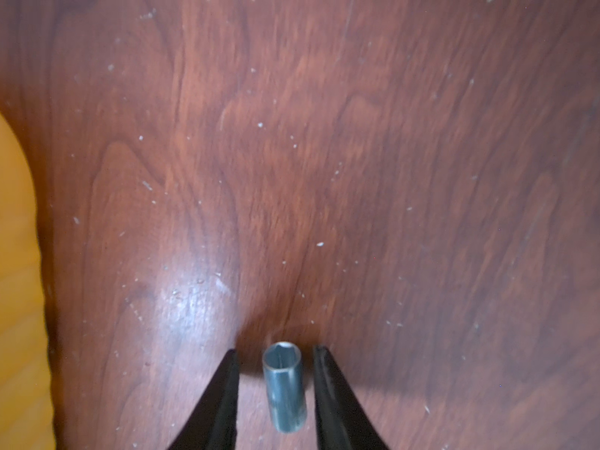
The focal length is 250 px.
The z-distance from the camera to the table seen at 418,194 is 3.3 inches.
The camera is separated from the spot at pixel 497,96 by 3.0 inches.
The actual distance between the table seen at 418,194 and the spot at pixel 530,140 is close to 1.4 inches.
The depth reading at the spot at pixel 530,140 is 3.2 inches.
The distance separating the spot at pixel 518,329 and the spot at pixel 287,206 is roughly 3.5 inches.
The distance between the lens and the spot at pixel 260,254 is 3.4 inches.
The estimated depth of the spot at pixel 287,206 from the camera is 3.2 inches.
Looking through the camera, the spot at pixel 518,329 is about 3.7 inches away.
